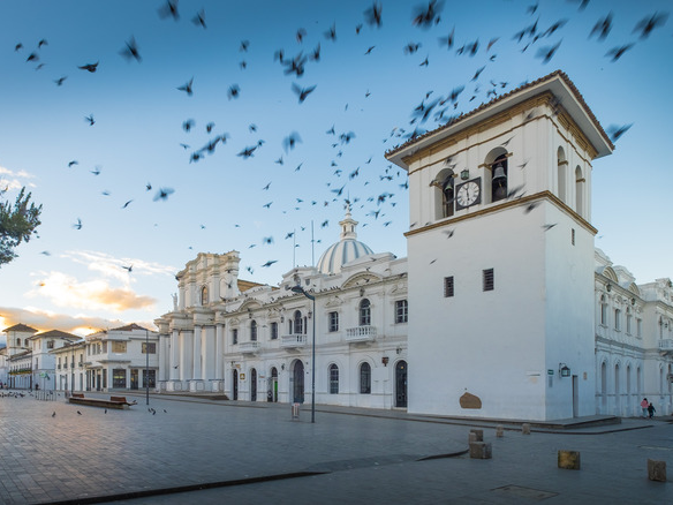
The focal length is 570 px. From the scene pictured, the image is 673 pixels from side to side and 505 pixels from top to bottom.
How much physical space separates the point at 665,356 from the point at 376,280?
21.6 m

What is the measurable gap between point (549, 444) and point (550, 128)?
13.1 metres

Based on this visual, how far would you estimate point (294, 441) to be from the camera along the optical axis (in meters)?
15.7

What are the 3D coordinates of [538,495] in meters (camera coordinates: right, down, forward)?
(3.22, 3.87, 9.08)

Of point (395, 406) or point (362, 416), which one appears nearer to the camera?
point (362, 416)

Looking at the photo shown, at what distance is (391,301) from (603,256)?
13.3 meters

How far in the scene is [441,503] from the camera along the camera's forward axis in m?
8.44

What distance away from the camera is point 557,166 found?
24555mm

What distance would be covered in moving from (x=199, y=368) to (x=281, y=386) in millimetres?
19421

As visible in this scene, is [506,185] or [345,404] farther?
[345,404]

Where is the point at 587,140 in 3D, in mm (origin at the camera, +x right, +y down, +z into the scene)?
(12139, -5441, 27582)

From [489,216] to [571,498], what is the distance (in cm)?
1706

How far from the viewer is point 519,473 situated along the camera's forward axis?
1106cm

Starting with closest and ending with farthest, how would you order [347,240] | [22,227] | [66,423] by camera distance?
[66,423], [22,227], [347,240]

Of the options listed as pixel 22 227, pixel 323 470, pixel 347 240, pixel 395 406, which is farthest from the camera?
pixel 347 240

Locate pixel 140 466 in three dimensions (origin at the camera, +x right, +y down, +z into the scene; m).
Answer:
(-3.78, 4.11, 10.92)

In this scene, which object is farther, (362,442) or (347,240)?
(347,240)

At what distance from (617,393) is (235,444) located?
987 inches

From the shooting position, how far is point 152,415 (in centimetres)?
2540

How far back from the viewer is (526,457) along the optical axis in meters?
13.4

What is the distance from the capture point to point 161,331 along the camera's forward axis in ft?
216

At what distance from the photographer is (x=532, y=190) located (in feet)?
76.1

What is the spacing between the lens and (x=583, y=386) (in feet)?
82.6
